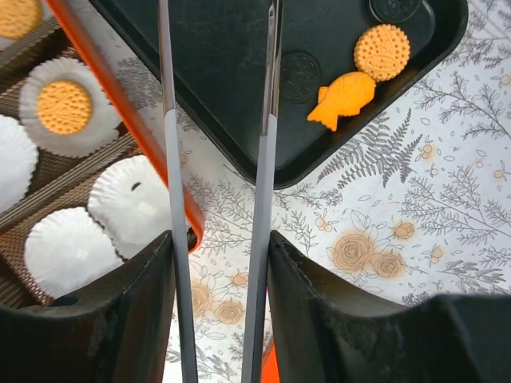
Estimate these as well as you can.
Input: Picture the gripper moving 7.5 cm forward the way it points: would its fingertips end up past the fish-shaped cookie at (340,97)?
(A) No (B) Yes
Output: (A)
Input: Along the image's horizontal axis, which side of the jaws does the orange box at (120,112) fall on?
(A) right (B) left
Output: (B)
Input: How do I get the fish-shaped cookie at (340,97) to the location of the orange box at (120,112)? Answer in camera directions: left/right, up/down, forward/back.
(A) 18.2 cm left; 2.3 cm up; 4.2 cm back (B) 18.2 cm right; 2.3 cm down; 4.2 cm back (C) 18.2 cm left; 2.3 cm down; 4.2 cm back (D) 18.2 cm right; 2.3 cm up; 4.2 cm back
Output: (C)
Input: To reach the round cookie at (382,52), which way would the orange box at (120,112) need to slide across the image, right or left?
(A) right (B) left
Output: (A)
